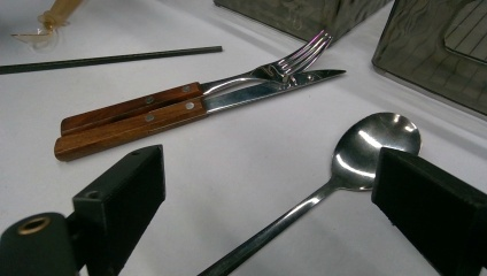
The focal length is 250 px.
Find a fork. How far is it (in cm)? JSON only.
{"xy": [272, 71], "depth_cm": 18.9}
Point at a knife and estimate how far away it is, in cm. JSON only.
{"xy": [76, 145], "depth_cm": 15.3}
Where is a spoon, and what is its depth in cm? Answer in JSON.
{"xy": [386, 129], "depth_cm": 13.1}
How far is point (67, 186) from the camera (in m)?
0.148
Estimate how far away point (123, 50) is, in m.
0.235
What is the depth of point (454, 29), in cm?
13.8
